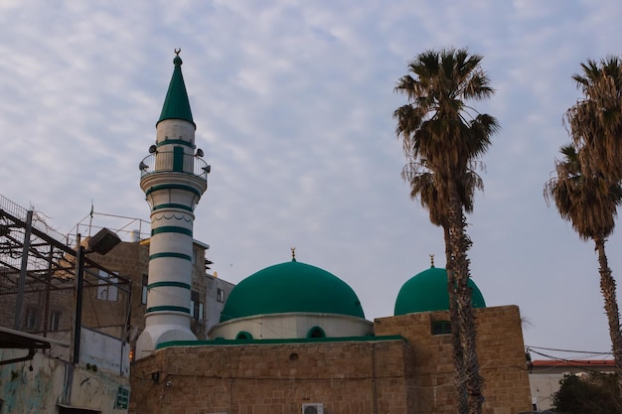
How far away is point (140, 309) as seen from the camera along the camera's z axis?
28922 millimetres

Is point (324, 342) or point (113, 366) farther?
point (324, 342)

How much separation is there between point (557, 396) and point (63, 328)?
19461 mm

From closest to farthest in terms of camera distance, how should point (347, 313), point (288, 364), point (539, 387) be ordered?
point (288, 364), point (347, 313), point (539, 387)

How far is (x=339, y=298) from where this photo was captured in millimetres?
25047

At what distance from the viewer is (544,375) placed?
3853 cm

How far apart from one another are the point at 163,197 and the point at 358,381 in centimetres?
976

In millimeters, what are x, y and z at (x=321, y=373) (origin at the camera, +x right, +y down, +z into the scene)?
(308, 4934, 20906)

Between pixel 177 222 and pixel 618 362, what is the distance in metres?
14.8

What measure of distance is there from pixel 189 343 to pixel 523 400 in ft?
33.1

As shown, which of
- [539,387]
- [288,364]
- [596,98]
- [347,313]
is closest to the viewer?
[596,98]

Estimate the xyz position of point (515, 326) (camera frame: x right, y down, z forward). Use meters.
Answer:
(6.25, 3.65, 21.64)

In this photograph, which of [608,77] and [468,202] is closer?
[608,77]

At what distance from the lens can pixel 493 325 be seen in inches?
859

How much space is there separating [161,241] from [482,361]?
11.4 metres

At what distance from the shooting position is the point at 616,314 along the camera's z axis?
1755 centimetres

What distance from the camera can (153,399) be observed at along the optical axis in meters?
20.8

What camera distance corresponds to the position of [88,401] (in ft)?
50.1

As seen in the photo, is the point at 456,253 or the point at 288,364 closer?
the point at 456,253

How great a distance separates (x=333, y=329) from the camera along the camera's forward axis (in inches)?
952

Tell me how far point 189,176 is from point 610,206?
14.1m

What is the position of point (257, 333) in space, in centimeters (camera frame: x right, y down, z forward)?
(-181, 430, 2409)

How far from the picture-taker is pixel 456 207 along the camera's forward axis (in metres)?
15.8
